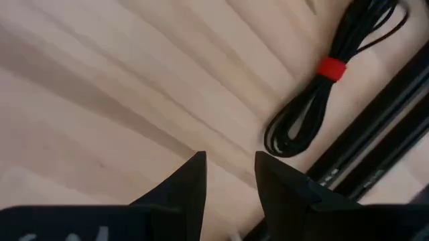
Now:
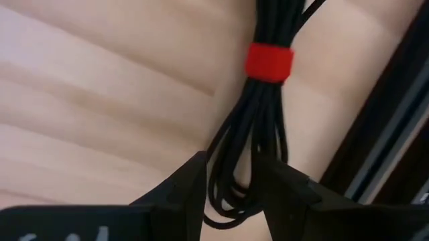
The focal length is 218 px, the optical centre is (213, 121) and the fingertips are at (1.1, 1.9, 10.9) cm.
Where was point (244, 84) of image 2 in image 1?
[312, 79]
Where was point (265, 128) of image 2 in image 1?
[319, 103]
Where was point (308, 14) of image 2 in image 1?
[362, 48]
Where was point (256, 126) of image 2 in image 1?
[314, 101]
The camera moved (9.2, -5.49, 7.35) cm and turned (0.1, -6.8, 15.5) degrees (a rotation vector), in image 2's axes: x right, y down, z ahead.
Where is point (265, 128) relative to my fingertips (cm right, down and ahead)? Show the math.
Match in image 1: (319, 103)
Lens distortion: small
Without the rotation = (319, 103) rotated by (-0.1, 6.8, -15.5) degrees = (343, 69)
Shift in x = 343 - 265 = 78 px
Pixels from centre = 343 - 213 = 130 px
Depth = (focal length * move right - pixels from centre * move ahead) / shift = (218 * 9.2 - 130 * 7.35) / 78 = (2005.6 - 955.5) / 78 = 1050.1 / 78 = 13.5 cm
Right of the camera = (x - centre x) * depth / focal length = (265 - 213) * 13.5 / 218 = 3.2 cm
Down from the camera = (y - centre y) * depth / focal length = (128 - 121) * 13.5 / 218 = 0.4 cm
From the fingertips = (right, down, depth) - fingertips = (3.2, 0.4, 13.5) - (1.1, 1.9, 10.9) = (2.1, -1.5, 2.6) cm
Between the fingers? no
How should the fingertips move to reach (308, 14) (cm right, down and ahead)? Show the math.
Match in image 1: (362, 48)
Lens distortion: small
Without the rotation = (362, 48) rotated by (-0.1, 6.8, -15.5) degrees = (375, -2)
Shift in x = 375 - 308 = 67 px
Pixels from centre = 375 - 213 = 162 px
Depth = (focal length * move right - pixels from centre * move ahead) / shift = (218 * 9.2 - 162 * 7.35) / 67 = (2005.6 - 1190.7) / 67 = 814.9 / 67 = 12.2 cm
Right of the camera = (x - centre x) * depth / focal length = (308 - 213) * 12.2 / 218 = 5.3 cm
Down from the camera = (y - centre y) * depth / focal length = (14 - 121) * 12.2 / 218 = -6.0 cm
From the fingertips = (right, down, depth) - fingertips = (5.3, -6.0, 12.2) - (1.1, 1.9, 10.9) = (4.2, -7.9, 1.3) cm
Between the fingers? no
